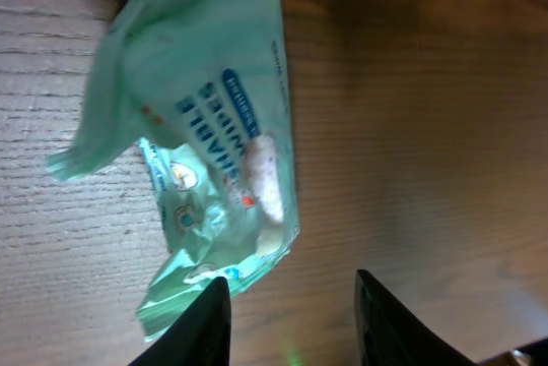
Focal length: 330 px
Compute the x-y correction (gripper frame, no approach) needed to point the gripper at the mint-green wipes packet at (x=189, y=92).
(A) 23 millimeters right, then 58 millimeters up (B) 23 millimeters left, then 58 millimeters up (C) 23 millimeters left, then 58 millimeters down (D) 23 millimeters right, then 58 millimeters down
(B)
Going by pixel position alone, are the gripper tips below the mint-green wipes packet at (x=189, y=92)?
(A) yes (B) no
(A)
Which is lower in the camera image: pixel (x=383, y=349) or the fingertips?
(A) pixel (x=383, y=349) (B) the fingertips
(A)
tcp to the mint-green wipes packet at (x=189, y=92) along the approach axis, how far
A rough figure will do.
10 millimeters.
